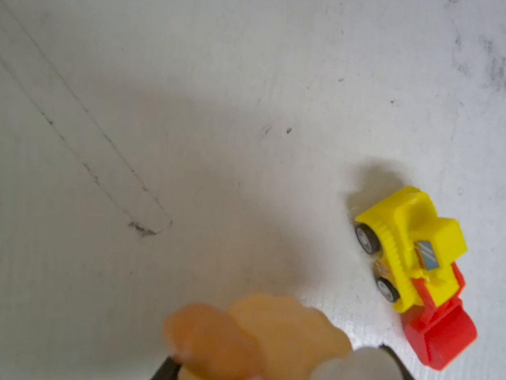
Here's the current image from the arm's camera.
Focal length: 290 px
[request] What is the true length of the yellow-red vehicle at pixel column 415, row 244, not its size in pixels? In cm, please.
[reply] 6.9 cm
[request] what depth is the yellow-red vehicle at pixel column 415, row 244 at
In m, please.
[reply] 0.109 m
